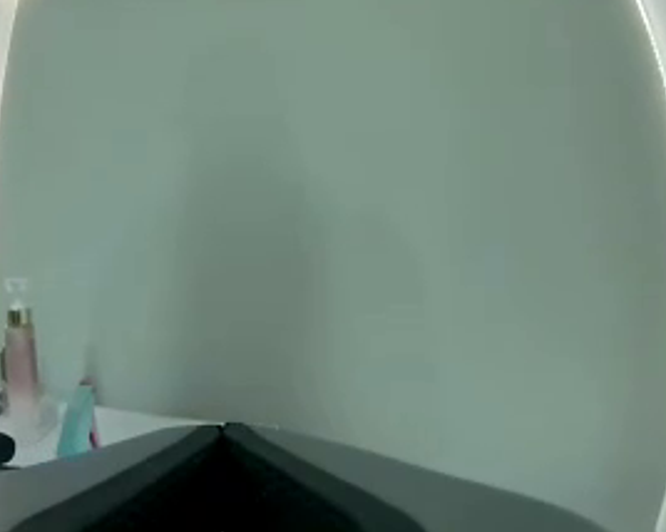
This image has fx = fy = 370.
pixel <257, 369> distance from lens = 65.5 cm
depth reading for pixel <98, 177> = 66.4 cm
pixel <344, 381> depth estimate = 65.2 cm
